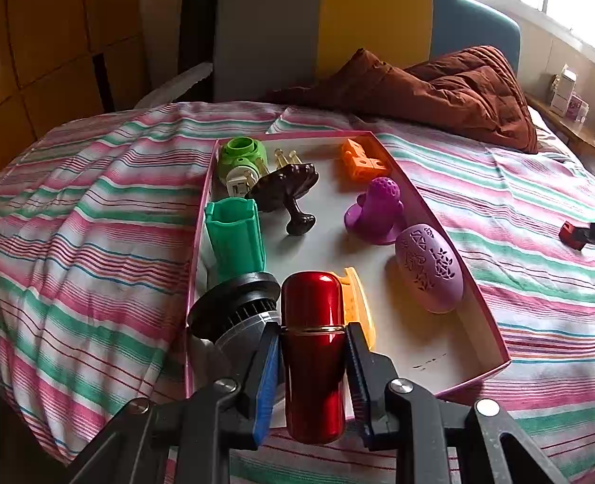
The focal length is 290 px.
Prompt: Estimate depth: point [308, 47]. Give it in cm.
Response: Around 81.4 centimetres.

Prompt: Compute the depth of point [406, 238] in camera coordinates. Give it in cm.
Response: Roughly 20.9 centimetres.

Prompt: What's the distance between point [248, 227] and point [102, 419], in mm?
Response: They're about 164 millimetres apart.

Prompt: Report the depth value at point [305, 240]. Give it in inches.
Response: About 9.5 inches.

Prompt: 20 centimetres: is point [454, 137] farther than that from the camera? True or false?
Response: True.

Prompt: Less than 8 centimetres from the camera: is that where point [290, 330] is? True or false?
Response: False.

